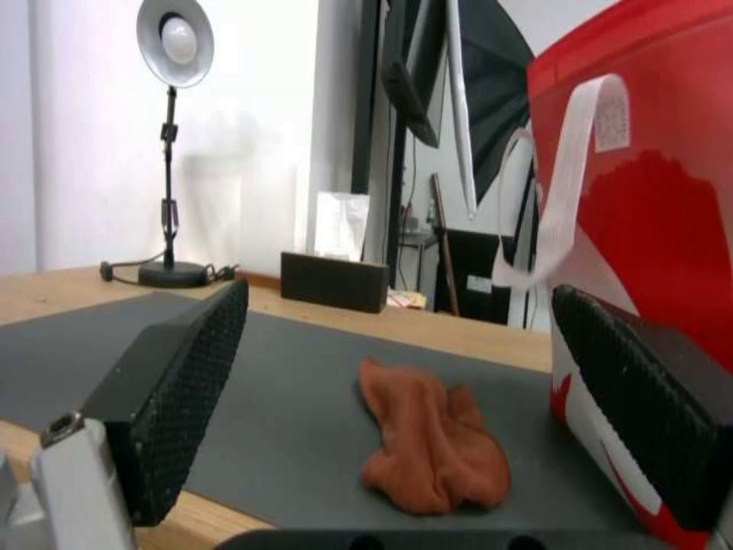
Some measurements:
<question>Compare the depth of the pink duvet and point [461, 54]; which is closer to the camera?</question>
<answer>Not in the image</answer>
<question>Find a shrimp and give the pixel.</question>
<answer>No shrimp visible</answer>
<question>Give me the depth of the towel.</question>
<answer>0.304 m</answer>
